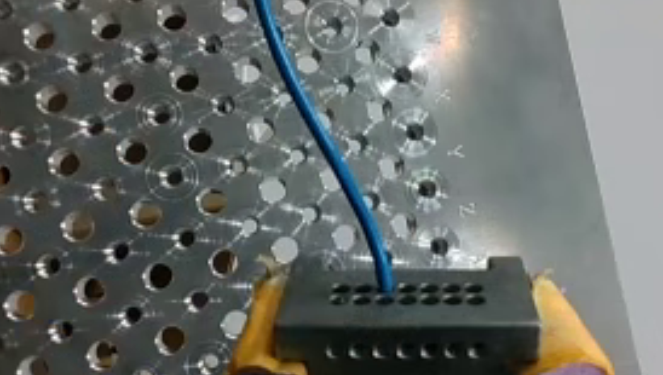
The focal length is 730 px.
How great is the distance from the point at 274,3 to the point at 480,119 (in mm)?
79

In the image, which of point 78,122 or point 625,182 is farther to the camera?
point 625,182

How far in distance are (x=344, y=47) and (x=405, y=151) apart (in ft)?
0.13

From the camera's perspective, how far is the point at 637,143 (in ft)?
0.86

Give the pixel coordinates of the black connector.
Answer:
[407, 322]

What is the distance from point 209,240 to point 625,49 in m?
0.17

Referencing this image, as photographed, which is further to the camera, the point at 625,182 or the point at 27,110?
the point at 625,182

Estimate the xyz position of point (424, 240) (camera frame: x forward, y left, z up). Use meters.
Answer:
(0.242, -0.031, -0.018)

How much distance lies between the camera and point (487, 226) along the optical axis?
0.804ft

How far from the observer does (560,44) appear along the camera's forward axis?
254 mm

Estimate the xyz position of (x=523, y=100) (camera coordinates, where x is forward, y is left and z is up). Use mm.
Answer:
(251, -67, 31)

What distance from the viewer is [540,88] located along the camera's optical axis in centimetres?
25.2

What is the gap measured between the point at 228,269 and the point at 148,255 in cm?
2.5

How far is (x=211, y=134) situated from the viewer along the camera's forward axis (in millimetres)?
238

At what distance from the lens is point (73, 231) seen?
231 mm

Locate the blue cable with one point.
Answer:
(303, 97)

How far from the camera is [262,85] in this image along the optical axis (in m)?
0.24

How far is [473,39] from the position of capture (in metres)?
0.25
